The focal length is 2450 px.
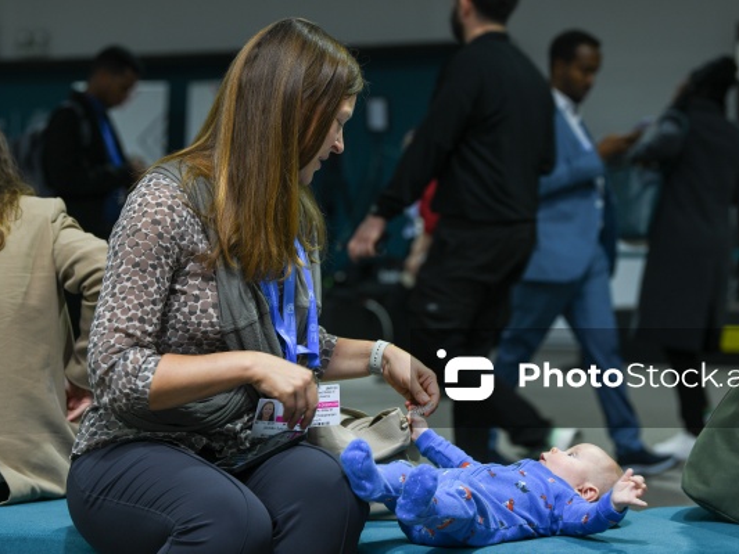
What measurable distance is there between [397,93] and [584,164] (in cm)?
1106

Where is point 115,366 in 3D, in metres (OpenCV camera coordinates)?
(-0.42, 0.15, 4.05)

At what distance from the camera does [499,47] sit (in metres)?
8.45

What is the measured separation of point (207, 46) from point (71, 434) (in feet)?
55.5

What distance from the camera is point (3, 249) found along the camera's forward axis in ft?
17.6

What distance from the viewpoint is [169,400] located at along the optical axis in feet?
13.2

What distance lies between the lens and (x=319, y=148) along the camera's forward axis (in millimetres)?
4455

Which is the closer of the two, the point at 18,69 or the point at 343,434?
the point at 343,434

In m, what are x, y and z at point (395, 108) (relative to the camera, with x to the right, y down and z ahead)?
(0.22, -1.43, 20.83)

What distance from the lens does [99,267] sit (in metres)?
5.28

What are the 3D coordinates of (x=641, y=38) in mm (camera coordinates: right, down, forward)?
(2293, -2019, 20685)

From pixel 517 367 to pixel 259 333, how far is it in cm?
516

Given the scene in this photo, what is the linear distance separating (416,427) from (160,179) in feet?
3.59

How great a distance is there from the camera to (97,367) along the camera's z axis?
4.09 metres

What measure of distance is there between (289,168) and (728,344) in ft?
38.6

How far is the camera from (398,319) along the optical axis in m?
15.0

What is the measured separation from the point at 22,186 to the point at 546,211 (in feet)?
14.8

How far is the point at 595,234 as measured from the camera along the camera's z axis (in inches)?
388

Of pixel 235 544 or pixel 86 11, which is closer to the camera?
pixel 235 544

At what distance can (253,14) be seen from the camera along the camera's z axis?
2221cm

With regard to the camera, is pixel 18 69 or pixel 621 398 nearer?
pixel 621 398

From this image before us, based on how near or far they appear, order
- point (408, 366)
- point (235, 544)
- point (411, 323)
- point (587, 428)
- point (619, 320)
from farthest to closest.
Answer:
point (619, 320) → point (587, 428) → point (411, 323) → point (408, 366) → point (235, 544)

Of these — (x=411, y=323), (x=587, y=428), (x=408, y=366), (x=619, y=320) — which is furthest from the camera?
(x=619, y=320)
